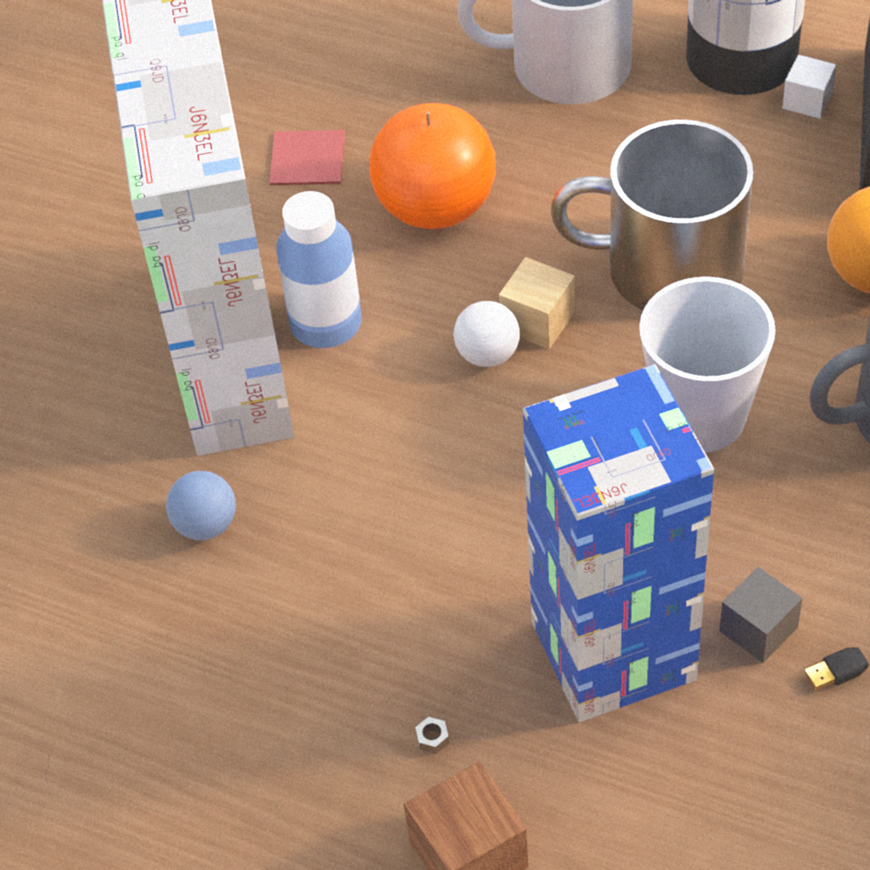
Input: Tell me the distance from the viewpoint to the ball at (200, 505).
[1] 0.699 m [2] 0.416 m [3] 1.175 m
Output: 3
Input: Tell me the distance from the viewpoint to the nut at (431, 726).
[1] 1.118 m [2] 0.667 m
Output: 1
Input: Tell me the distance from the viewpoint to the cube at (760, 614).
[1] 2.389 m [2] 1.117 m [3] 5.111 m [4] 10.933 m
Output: 2
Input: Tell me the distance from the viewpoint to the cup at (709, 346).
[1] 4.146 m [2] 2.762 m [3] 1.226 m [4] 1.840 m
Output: 3
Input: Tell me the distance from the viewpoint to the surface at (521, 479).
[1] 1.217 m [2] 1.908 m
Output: 1
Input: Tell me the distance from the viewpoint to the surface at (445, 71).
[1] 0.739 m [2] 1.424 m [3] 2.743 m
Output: 2
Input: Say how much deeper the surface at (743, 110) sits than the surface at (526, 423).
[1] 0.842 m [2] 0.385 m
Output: 2
